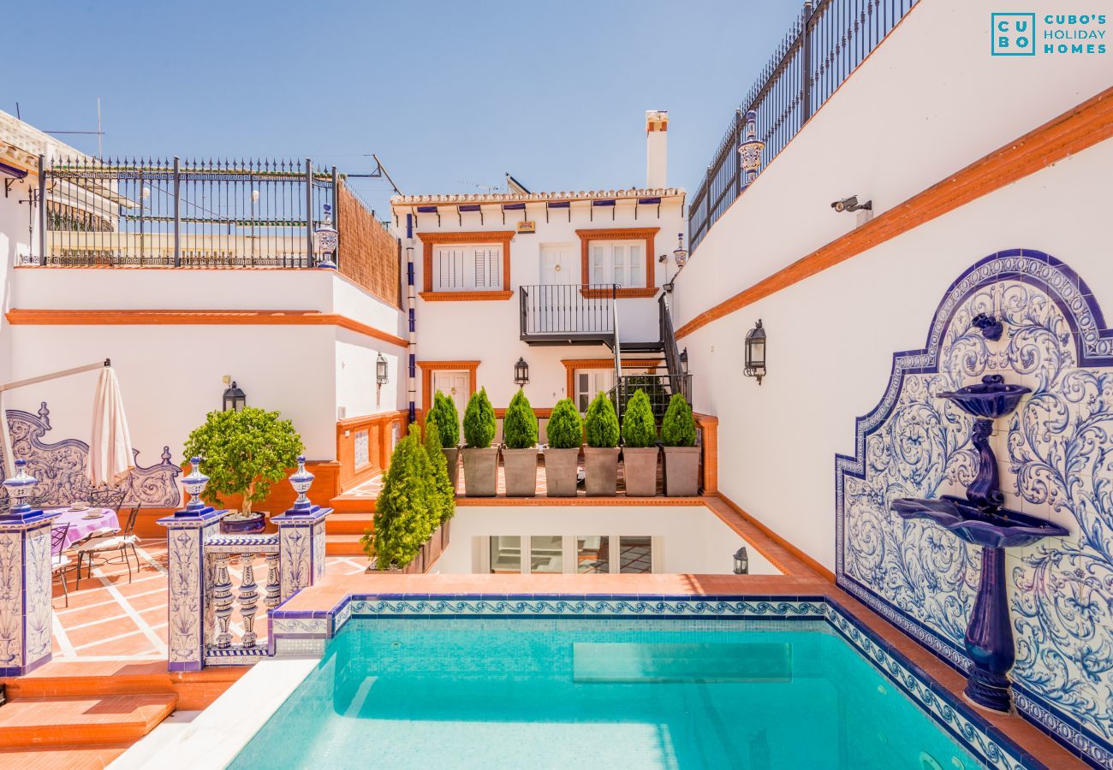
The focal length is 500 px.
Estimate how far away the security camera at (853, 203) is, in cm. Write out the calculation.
Edge pixels: (830, 205), (872, 202)
Actual span ~ 30.3 cm
Span in the image = sqrt((872 - 830)**2 + (205 - 202)**2) = 42 px
Distance = focal length * actual span / span in the image = 500 * 30.3 / 42 = 360.7 cm
